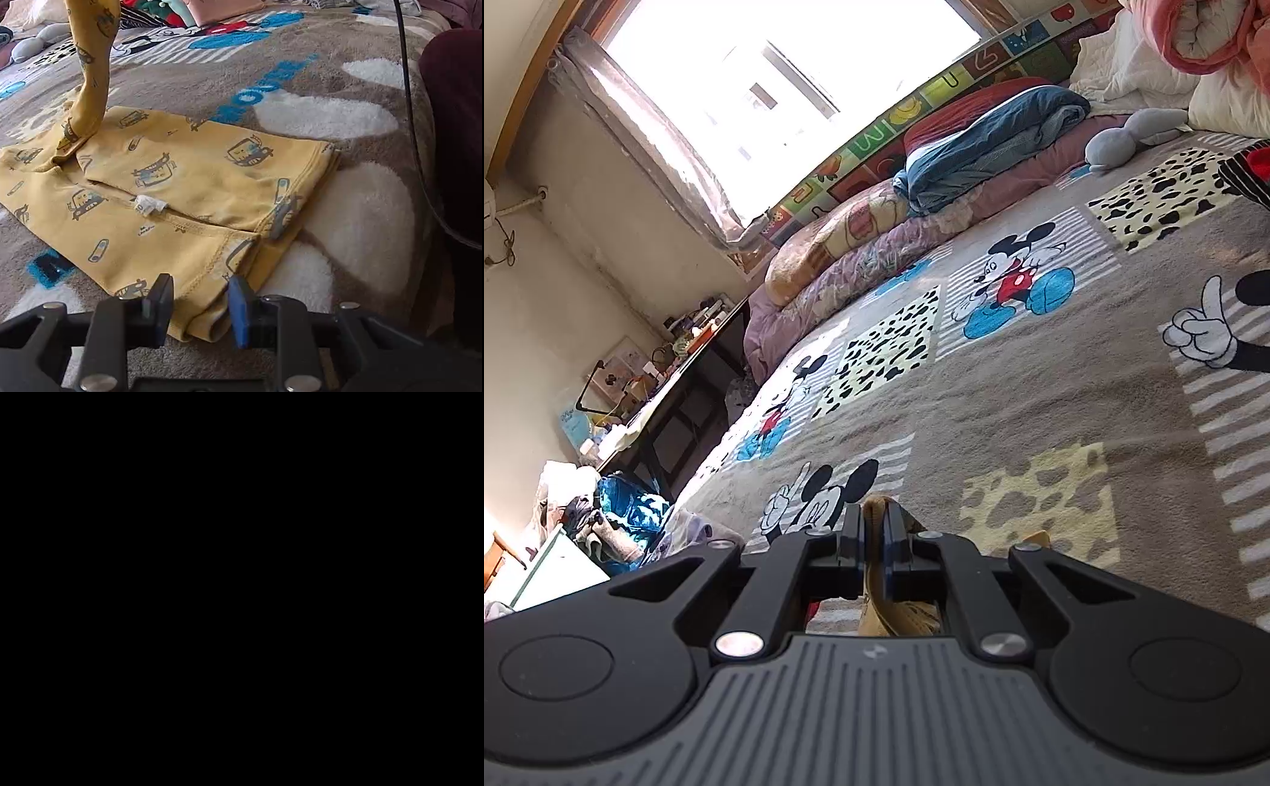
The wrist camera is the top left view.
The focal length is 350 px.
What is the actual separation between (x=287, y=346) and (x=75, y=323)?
60 millimetres

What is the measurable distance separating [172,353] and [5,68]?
126.2 cm

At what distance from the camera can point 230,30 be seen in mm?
552

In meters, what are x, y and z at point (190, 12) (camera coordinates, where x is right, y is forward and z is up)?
(-0.091, 0.607, 0.360)

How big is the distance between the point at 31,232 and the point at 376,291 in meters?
0.225

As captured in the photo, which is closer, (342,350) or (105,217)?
(342,350)

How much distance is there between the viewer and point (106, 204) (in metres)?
0.221

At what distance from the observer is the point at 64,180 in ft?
0.832

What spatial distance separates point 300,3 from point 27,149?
616mm

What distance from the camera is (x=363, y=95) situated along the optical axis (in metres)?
0.299

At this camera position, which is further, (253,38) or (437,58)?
(253,38)

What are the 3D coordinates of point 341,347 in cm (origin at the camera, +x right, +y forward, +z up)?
(2.7, 8.2, -3.9)

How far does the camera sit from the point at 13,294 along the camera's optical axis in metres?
0.172

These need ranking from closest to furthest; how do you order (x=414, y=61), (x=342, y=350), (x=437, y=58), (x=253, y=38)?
(x=342, y=350)
(x=437, y=58)
(x=414, y=61)
(x=253, y=38)

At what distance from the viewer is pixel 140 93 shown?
14.90 inches

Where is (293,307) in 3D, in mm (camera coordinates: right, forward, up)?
(16, 95, -32)

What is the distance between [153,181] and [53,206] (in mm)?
78

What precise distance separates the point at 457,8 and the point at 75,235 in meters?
0.775

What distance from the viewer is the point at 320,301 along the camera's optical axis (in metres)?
0.158

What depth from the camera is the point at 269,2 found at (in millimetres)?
708

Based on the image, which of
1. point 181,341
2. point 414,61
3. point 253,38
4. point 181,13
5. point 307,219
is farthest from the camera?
point 181,13

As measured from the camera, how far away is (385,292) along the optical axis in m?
0.166

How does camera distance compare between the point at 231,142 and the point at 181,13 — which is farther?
the point at 181,13
